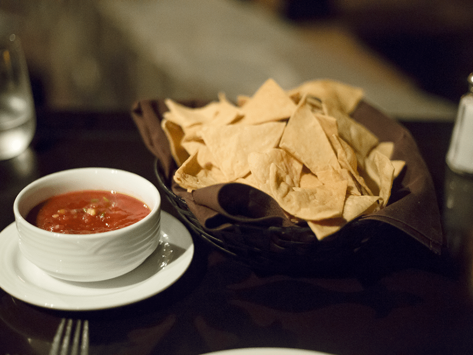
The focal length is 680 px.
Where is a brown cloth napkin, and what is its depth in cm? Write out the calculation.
Position in the image: (266, 211)
Edge pixels: (150, 151), (434, 195)
Span in the image = sqrt((434 - 150)**2 + (195 - 151)**2) = 287 px
True span ~ 23.1 cm
Depth = focal length * true span / span in the image = 680 * 23.1 / 287 = 54.7 cm
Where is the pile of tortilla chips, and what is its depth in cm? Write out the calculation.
Position in the image: (287, 152)
Edge pixels: (163, 124), (398, 173)
Span in the image = sqrt((398 - 163)**2 + (173 - 124)**2) = 240 px
True span ~ 21.8 cm
Depth = focal length * true span / span in the image = 680 * 21.8 / 240 = 61.8 cm
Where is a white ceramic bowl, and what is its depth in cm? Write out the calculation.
Position in the image: (88, 245)
Edge pixels: (18, 231), (160, 222)
Span in the image = sqrt((160 - 18)**2 + (231 - 222)**2) = 142 px
True span ~ 10.8 cm
Depth = focal length * true span / span in the image = 680 * 10.8 / 142 = 51.7 cm
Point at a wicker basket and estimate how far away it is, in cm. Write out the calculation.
Position in the image: (277, 241)
Edge pixels: (180, 218), (353, 255)
Span in the image = sqrt((353 - 180)**2 + (255 - 218)**2) = 177 px
True span ~ 14.2 cm
Depth = focal length * true span / span in the image = 680 * 14.2 / 177 = 54.6 cm
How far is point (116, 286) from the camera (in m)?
0.528
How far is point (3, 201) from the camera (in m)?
0.678
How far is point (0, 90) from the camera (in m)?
0.769
